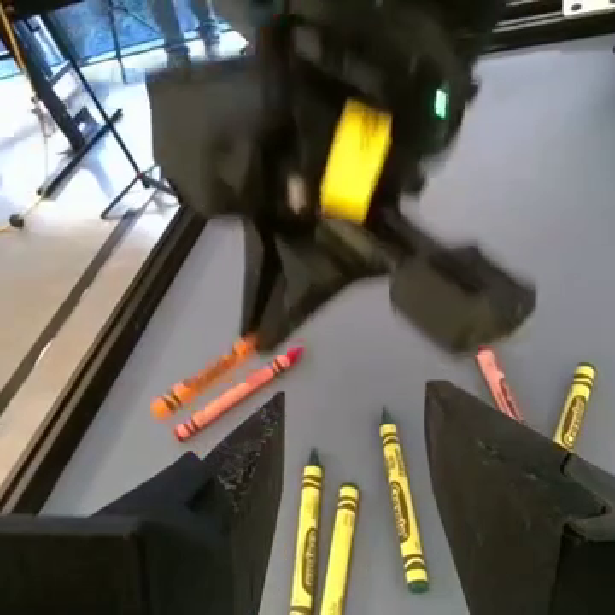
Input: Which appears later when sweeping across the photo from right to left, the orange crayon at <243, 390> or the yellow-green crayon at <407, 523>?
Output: The orange crayon
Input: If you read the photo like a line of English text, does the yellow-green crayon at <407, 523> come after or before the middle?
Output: After
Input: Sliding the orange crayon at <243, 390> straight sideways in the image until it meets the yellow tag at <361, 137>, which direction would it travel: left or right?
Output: Right
